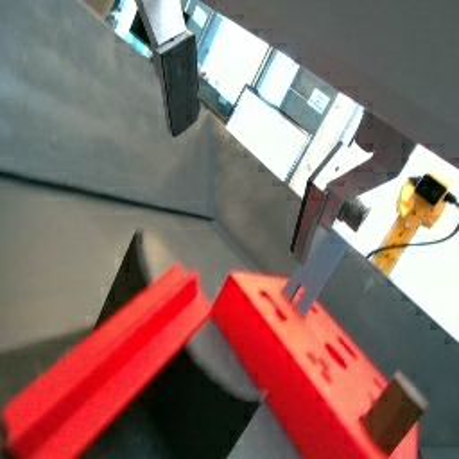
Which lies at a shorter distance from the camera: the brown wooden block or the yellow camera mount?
the brown wooden block

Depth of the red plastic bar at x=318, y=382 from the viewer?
~27.6 centimetres

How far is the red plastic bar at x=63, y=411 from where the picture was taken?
~12.3 centimetres

